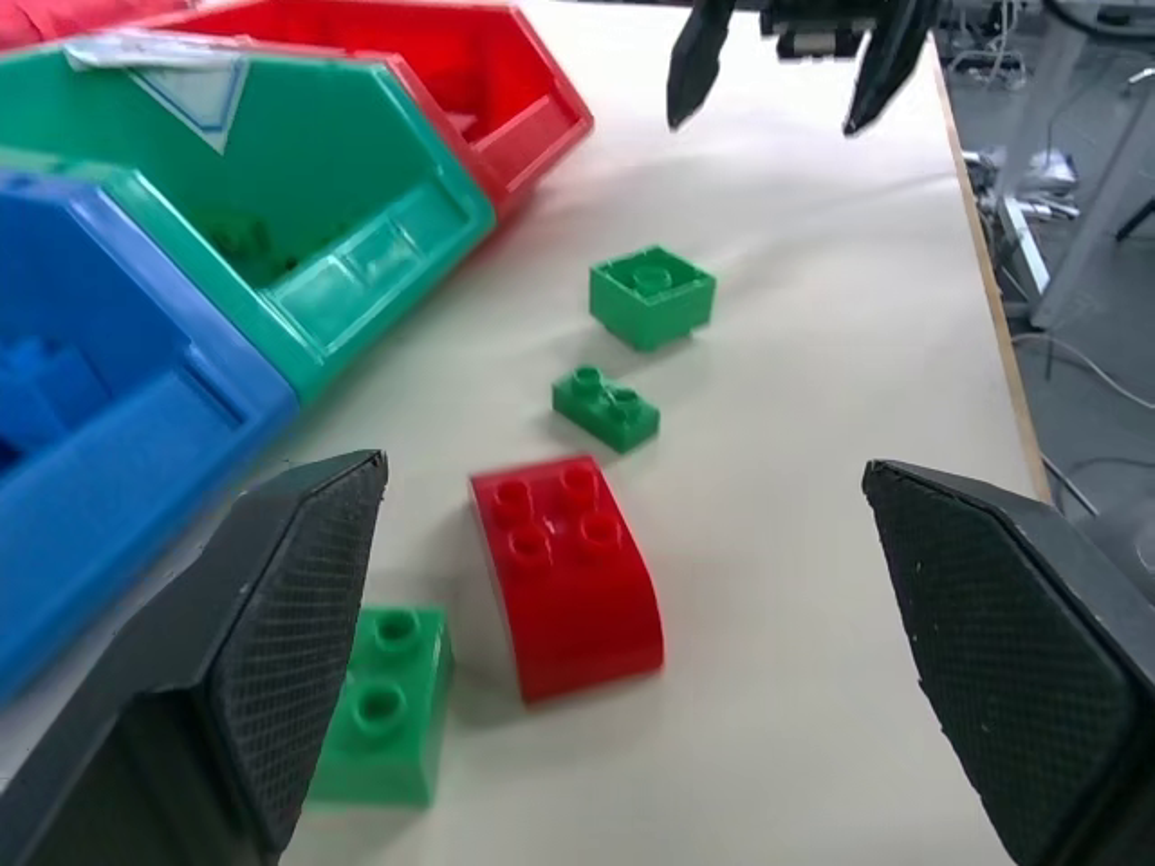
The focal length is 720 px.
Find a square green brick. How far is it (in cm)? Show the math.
Position in the image: (607, 410)
Edges: (561, 379), (650, 437)
Span in the image = √((650 - 561)² + (437 - 379)²) = 106 px
True span ≈ 3.3 cm
Depth = focal length × true span / span in the image = 720 × 3.3 / 106 = 22.4 cm
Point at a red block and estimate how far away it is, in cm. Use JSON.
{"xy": [574, 587], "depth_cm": 14.5}
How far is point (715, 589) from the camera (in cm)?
16.6
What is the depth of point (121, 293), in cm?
15.6
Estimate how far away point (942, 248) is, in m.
0.298
